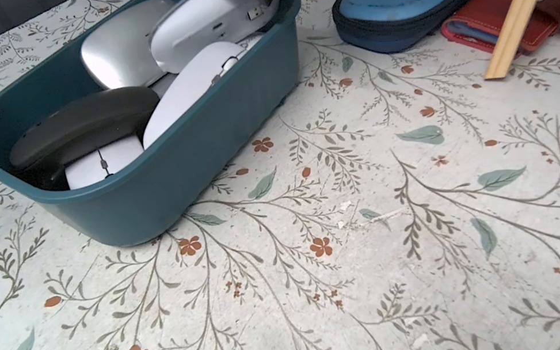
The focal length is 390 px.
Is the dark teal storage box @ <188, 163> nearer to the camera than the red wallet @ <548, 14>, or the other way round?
the dark teal storage box
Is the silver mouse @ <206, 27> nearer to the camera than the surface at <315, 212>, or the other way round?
the surface at <315, 212>
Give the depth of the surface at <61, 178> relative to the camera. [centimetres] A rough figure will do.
29 cm
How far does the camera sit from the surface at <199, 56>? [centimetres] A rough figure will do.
31 cm
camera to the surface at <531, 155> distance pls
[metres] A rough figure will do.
0.25 m
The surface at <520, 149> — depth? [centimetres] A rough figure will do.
26 cm
